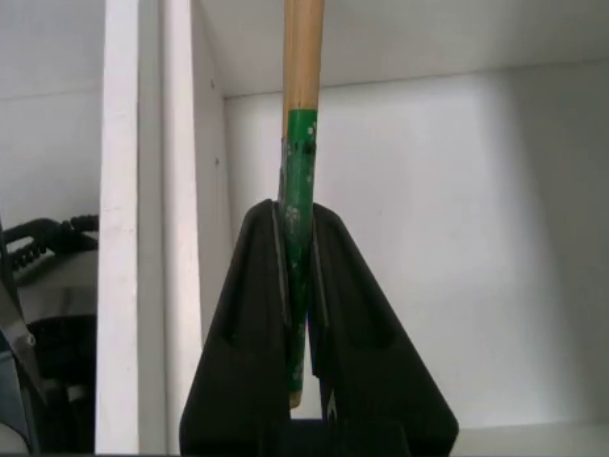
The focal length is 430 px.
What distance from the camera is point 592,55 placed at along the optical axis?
39.2 cm

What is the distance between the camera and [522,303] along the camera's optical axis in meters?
0.348

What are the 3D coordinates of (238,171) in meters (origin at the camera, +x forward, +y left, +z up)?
(0.368, 0.058, 0.049)

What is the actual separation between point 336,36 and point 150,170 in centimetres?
19.8

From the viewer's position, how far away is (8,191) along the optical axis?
2.568 ft

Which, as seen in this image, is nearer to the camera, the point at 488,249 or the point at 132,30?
the point at 132,30

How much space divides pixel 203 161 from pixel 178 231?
0.174 feet

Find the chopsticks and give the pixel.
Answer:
(300, 111)

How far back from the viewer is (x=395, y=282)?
13.76 inches

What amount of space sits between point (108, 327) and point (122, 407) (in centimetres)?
3.2

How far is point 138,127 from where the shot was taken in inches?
7.83

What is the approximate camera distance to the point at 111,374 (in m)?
0.164

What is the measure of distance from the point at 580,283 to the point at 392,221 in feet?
0.486

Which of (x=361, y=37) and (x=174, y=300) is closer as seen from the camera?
(x=174, y=300)

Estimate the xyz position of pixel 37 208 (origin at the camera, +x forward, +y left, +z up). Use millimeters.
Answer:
(776, 514, 38)

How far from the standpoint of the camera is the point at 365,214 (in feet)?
1.192

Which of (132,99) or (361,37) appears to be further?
(361,37)

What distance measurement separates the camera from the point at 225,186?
0.340m
